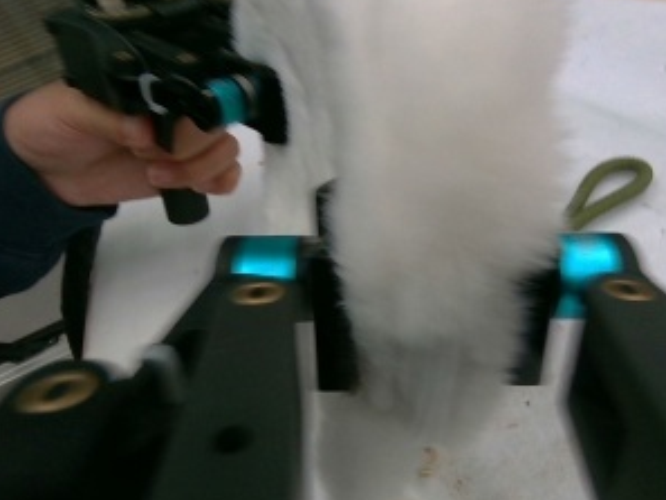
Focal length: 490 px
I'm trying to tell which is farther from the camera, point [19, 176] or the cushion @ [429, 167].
point [19, 176]
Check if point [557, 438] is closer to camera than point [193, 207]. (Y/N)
Y
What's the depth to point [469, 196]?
0.081 m
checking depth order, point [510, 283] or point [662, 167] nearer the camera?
point [510, 283]
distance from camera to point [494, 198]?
0.082 m
